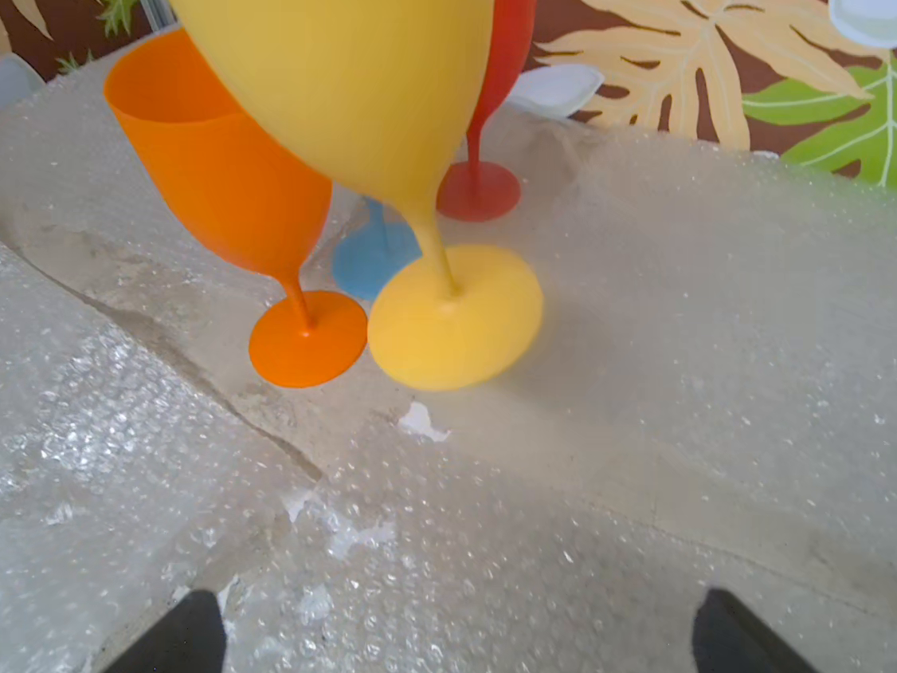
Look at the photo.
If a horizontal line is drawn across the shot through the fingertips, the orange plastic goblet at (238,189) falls above it.
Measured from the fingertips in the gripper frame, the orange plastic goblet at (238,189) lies 8.8 centimeters left, 3.4 centimeters up and 14.9 centimeters forward.
